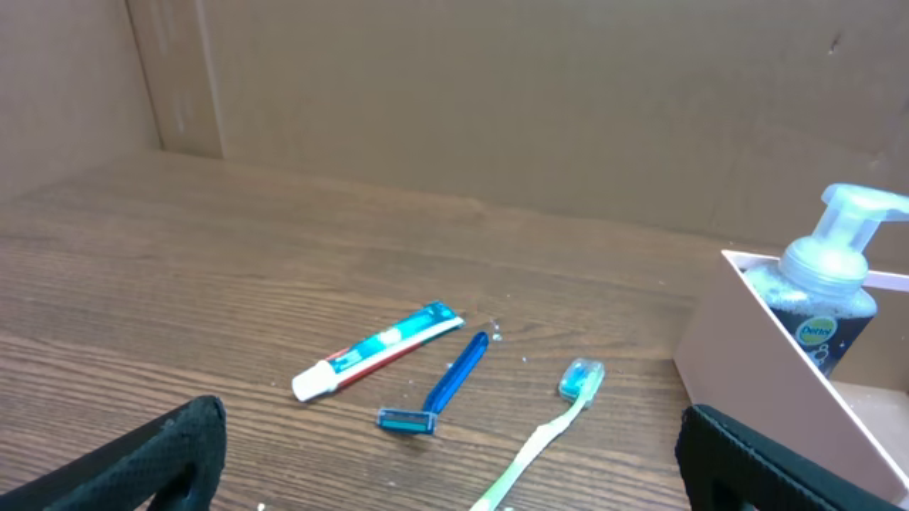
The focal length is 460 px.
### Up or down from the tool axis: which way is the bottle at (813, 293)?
Go down.

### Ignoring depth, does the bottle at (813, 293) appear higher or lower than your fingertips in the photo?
In the photo, the bottle at (813, 293) appears higher than the fingertips.

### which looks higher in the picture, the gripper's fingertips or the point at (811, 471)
In the picture, the gripper's fingertips appear higher than the point at (811, 471).

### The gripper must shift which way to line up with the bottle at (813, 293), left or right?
The bottle at (813, 293)? right.

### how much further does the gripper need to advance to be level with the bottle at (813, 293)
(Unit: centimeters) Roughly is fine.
18 cm in the pointing direction.

